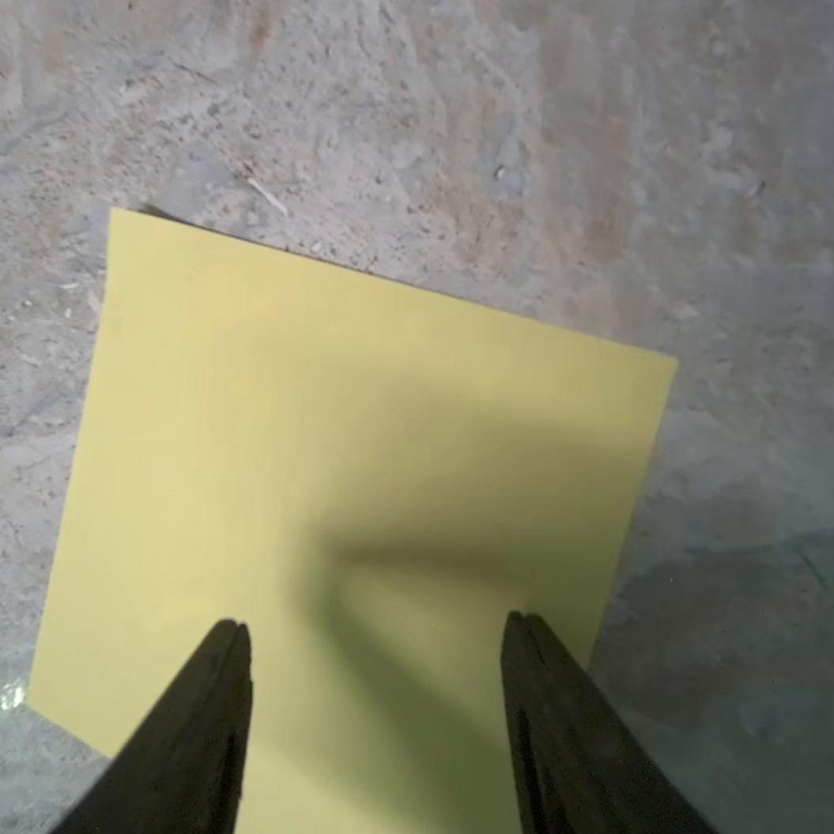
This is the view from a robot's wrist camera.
Q1. From the wrist cam's point of view, where is the paper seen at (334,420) relative to the gripper's aim, horizontally and vertically?
A1. You point straight at the paper after moving 0.008 m left and 0.028 m up.

